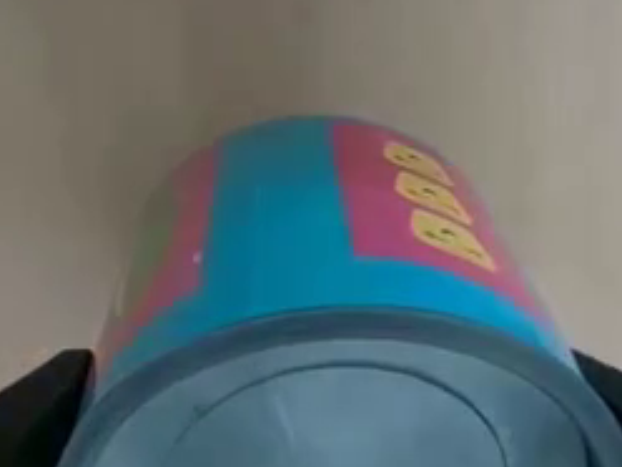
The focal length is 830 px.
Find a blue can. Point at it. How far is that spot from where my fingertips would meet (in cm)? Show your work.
Where the fingertips would meet: at (328, 381), depth ≈ 10.9 cm
Blue can: at (327, 440), depth ≈ 8.7 cm
Forward = object depth − fingertip depth = 8.7 − 10.9 = -2.2 cm
Right of the fingertips ≈ -0.2 cm
Down from the fingertips ≈ 0.2 cm
Total distance = √(forward² + right² + down²) = √((-2.2)² + (-0.2)² + 0.2²) = 2.2 cm
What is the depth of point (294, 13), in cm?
17.7
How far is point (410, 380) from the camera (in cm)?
8.4
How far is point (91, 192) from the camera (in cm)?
19.2
